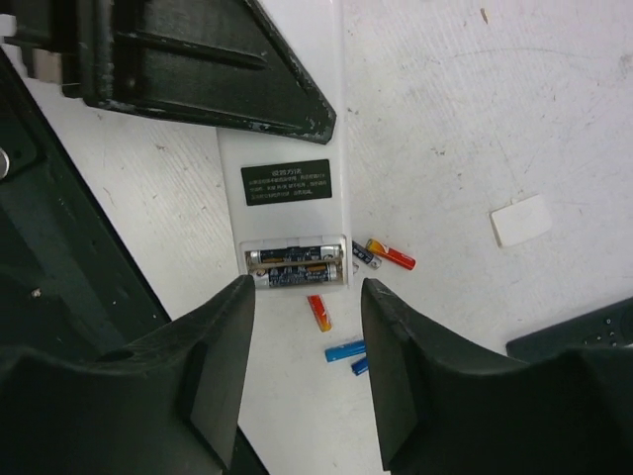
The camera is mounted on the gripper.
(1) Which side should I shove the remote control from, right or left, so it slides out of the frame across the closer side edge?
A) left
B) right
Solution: A) left
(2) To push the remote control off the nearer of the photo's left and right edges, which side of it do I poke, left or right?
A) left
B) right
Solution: A) left
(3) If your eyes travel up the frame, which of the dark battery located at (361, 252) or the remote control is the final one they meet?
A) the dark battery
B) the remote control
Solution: A) the dark battery
